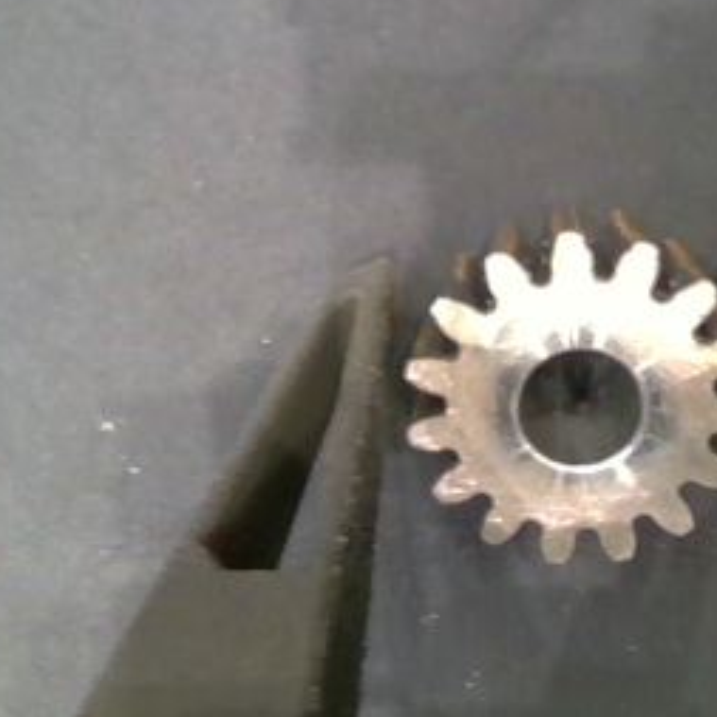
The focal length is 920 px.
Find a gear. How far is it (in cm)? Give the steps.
Position in the image: (585, 327)
Edge pixels: (573, 230), (586, 528)
Apparent span = √((586 − 573)² + (528 − 230)²) = 298 px
Physical span ≈ 3.8 cm
Distance = focal length × physical span ÷ apparent span = 920 × 3.8 ÷ 298 = 11.7 cm
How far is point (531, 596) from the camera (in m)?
0.146
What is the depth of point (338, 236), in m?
0.131
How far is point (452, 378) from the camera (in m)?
0.114
